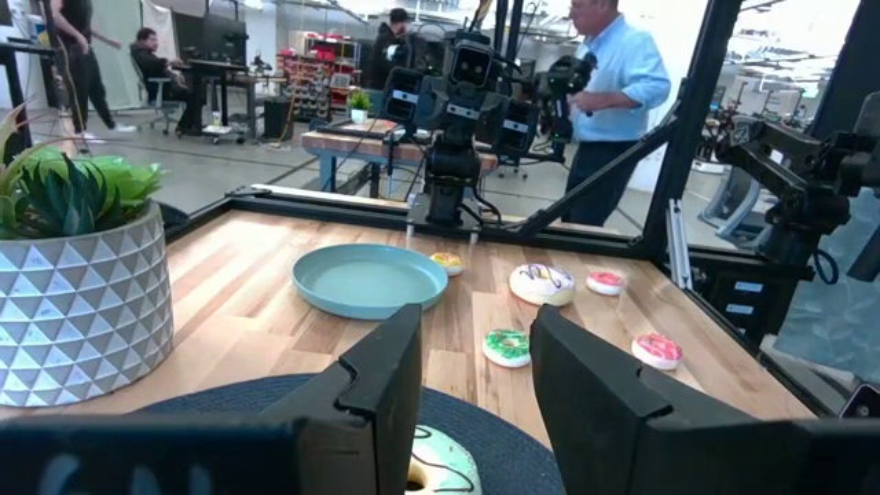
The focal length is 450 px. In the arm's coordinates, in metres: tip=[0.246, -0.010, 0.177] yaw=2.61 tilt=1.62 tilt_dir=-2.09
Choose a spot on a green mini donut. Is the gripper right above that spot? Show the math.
Green mini donut: pixel (505, 343)
Where the gripper would land: below the picture
Error right in the picture ≈ 0.069 m
Error up in the picture ≈ 0.299 m
Picture right, in the arm's axes = (cos(yaw), sin(yaw)) = (cos(2.61), sin(2.61)) = (-0.862, 0.507)
Picture up, in the arm's axes = (-sin(yaw), cos(yaw)) = (-0.507, -0.862)
Move = error right × picture right + error up × picture up = 0.069 × (-0.862, 0.507) + 0.299 × (-0.507, -0.862) = (-0.211, -0.223) m
New position = tip + move = (0.246, -0.010) + (-0.211, -0.223) = (0.035, -0.233) m
Distance to move = √((-0.211)² + (-0.223)²) = 0.307 m
Lined up (within 0.02 m)? 0.307 ≥ 0.02, so no
